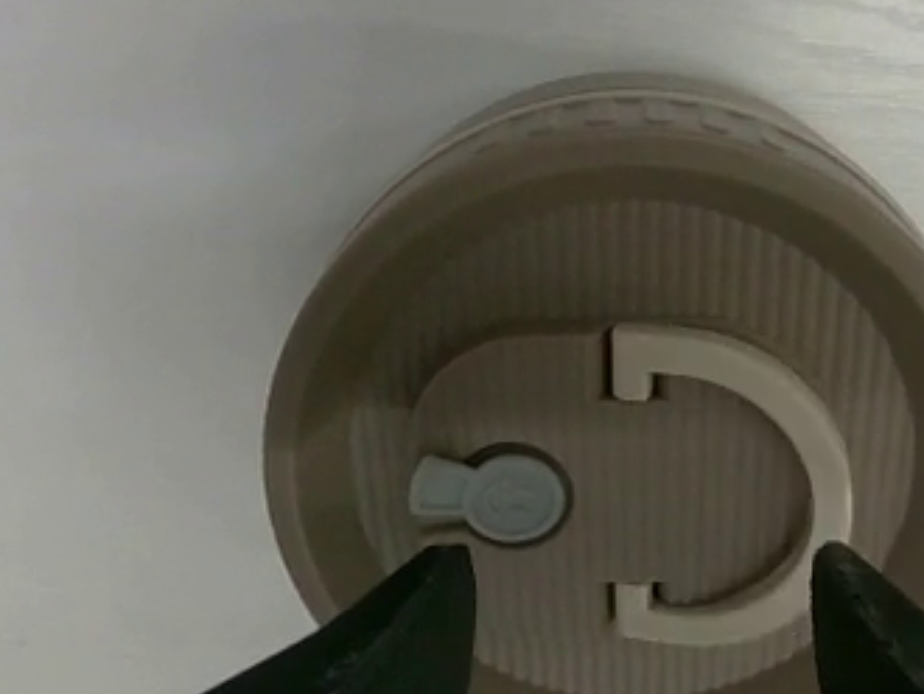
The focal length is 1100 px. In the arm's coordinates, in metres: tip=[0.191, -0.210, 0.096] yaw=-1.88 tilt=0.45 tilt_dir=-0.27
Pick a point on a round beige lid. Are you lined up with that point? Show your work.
Round beige lid: at (634, 348)
Spot straight below the gripper: (638, 494)
Offset right in the image ≈ -0.001 m
Offset up in the image ≈ 0.025 m
Image right, in the arm's axes = (cos(yaw), sin(yaw)) = (cos(-1.88), sin(-1.88)) = (-0.304, -0.953)
Image up, in the arm's axes = (-sin(yaw), cos(yaw)) = (0.953, -0.304)
Move = offset right × image right + offset up × image up = -0.001 × (-0.304, -0.953) + 0.025 × (0.953, -0.304) = (0.024, -0.007) m
Goal = tip + move = (0.191, -0.210) + (0.024, -0.007) = (0.215, -0.217) m
Length of the move = √(0.024² + (-0.007)²) = 0.025 m
Lined up (within 0.02 m)? 0.025 ≥ 0.02, so no
